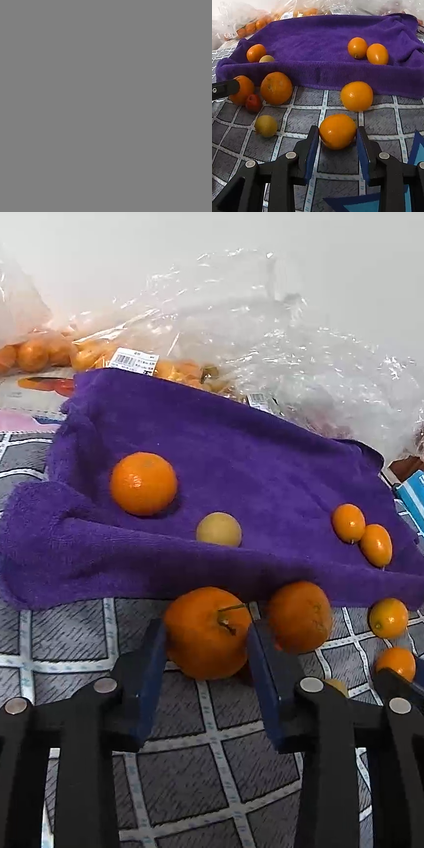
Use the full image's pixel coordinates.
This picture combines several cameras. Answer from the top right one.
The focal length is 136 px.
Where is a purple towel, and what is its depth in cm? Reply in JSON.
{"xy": [312, 37], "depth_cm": 27.2}
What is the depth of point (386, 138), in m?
0.124
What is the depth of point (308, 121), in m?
0.143
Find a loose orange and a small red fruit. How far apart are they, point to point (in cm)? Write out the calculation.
Loose orange: pixel (336, 138), depth ≈ 10.6 cm
Small red fruit: pixel (253, 102), depth ≈ 14.7 cm
Difference in the image plane ≈ 10.8 cm
Depth difference = 14.7 - 10.6 = 4.1 cm
Distance = √(difference in the image plane² + depth difference²) = √(10.8² + 4.1²) = 11.6 cm
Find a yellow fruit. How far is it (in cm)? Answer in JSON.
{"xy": [266, 126], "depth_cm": 12.2}
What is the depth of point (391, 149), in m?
0.116
